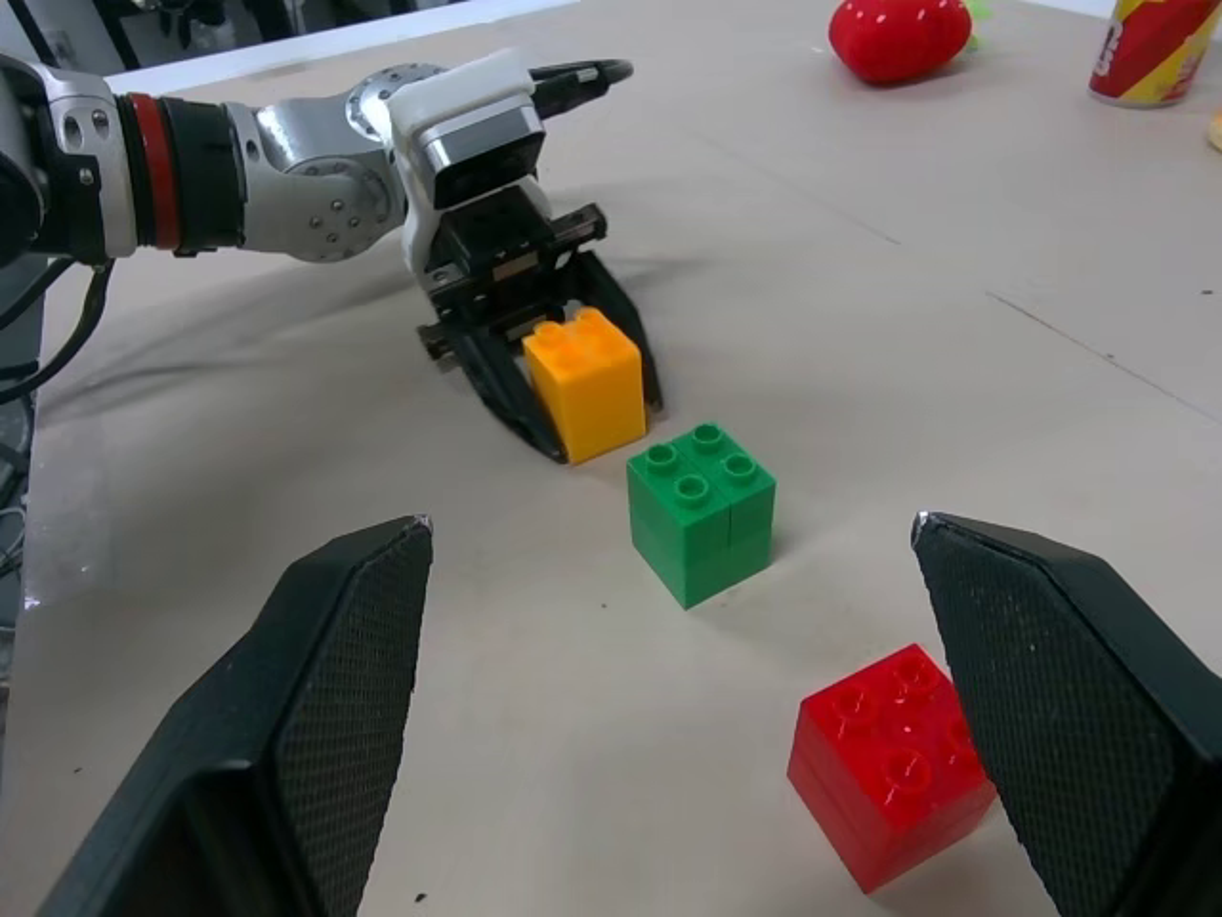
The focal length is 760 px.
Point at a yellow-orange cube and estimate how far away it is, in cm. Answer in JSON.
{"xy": [583, 362], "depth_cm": 25.3}
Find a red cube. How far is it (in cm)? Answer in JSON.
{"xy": [884, 765], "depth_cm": 14.5}
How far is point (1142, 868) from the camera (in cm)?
6.2
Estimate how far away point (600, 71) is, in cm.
31.0
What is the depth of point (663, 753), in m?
0.19
